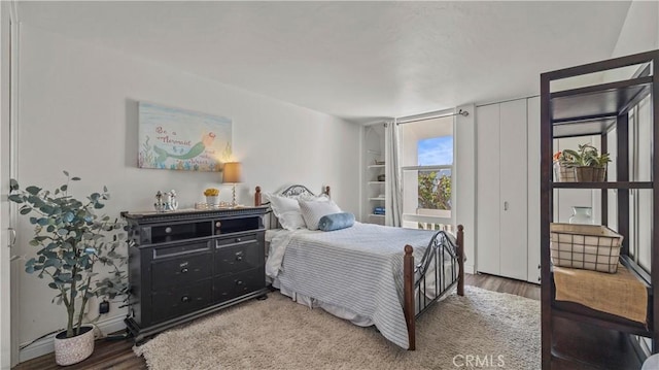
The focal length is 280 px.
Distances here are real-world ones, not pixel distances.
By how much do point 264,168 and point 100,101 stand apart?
5.92 feet

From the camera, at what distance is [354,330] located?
7.98 ft

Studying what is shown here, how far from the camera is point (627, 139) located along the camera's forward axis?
1746mm

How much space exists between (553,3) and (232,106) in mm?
3039

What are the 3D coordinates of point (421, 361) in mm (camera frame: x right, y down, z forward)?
(659, 1259, 2016)

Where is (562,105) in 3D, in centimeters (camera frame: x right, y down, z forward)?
(123, -42, 148)

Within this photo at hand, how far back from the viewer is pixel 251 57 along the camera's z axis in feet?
8.41

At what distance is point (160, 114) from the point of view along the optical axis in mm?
2748

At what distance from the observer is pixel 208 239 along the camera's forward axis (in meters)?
2.67

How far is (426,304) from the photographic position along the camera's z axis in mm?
2574

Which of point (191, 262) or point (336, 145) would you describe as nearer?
point (191, 262)

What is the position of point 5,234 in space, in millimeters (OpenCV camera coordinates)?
(-1824, 278, 1587)

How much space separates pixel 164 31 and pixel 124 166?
1238 mm

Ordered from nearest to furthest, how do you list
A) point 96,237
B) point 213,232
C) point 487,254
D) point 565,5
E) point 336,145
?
point 565,5 → point 96,237 → point 213,232 → point 487,254 → point 336,145

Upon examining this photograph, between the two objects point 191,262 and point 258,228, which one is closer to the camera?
point 191,262

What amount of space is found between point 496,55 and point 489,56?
6cm

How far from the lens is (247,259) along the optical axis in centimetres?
300

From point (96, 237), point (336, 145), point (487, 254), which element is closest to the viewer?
point (96, 237)

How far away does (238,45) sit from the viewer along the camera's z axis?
236 cm

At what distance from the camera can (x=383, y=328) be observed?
7.02 feet

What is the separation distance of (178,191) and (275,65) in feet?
5.29

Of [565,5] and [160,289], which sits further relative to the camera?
[160,289]

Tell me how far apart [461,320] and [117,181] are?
3.37 m
